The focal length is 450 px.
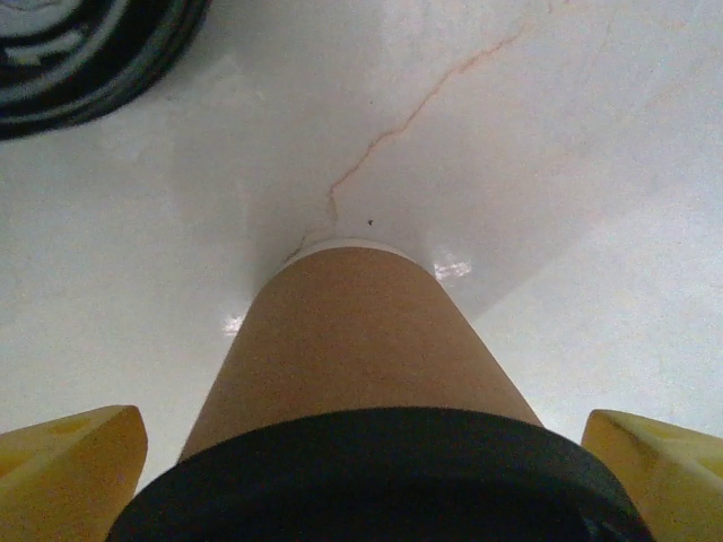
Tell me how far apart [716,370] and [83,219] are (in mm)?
233

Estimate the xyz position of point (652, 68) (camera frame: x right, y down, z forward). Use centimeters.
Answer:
(7.8, -5.4, 11.7)

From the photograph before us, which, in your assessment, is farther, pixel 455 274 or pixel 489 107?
pixel 455 274

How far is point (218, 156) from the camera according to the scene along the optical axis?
0.395ft

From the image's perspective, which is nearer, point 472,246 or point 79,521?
point 79,521

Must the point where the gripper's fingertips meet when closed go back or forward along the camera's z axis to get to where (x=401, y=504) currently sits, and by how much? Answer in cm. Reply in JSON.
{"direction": "back", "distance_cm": 4.1}

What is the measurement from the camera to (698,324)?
16.2 centimetres

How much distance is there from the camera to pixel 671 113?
4.86 inches

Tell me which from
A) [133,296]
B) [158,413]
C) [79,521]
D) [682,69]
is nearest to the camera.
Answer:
[79,521]

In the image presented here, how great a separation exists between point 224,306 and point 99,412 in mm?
60

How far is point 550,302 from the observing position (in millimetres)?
152

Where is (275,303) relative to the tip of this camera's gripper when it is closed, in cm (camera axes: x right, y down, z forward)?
(-2.2, -2.6, 1.3)

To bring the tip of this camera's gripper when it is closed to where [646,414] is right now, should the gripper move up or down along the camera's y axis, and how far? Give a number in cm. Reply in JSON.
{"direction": "down", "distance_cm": 2.7}

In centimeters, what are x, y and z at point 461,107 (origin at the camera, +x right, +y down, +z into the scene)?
(2.7, -4.4, 11.9)

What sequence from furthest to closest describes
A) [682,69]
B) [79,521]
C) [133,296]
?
1. [133,296]
2. [682,69]
3. [79,521]

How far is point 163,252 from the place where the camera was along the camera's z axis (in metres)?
0.132

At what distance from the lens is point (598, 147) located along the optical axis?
0.127 m

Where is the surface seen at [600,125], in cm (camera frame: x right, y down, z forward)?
(6.8, -4.1, 12.4)

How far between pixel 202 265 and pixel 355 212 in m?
0.049

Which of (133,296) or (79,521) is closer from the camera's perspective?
(79,521)

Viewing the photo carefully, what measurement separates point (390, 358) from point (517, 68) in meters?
0.087

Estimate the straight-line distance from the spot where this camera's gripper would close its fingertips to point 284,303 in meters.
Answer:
0.033

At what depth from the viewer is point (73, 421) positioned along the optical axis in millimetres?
83

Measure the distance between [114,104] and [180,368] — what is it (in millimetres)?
97

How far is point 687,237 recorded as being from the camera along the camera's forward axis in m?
0.144

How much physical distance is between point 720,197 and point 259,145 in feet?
0.463

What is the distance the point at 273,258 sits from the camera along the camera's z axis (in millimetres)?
136
